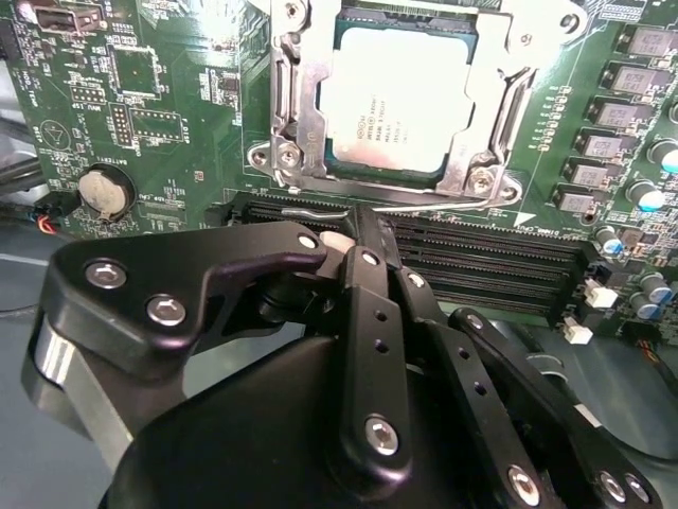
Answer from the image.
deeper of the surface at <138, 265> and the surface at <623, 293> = The surface at <623, 293>
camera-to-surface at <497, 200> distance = 0.159 m
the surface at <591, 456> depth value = 0.082 m
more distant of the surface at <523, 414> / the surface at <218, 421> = The surface at <523, 414>
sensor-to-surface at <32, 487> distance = 0.121 m
